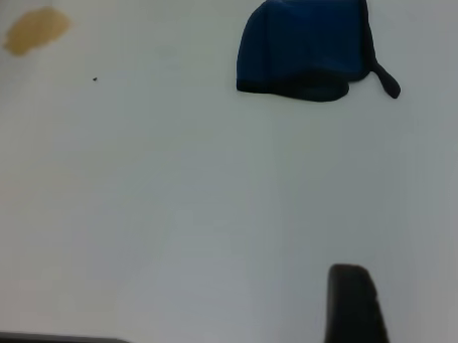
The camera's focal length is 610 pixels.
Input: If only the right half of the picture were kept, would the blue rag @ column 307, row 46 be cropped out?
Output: No.
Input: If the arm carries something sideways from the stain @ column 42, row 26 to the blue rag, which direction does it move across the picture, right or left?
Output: Right.
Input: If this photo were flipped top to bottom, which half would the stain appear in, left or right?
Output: Left.
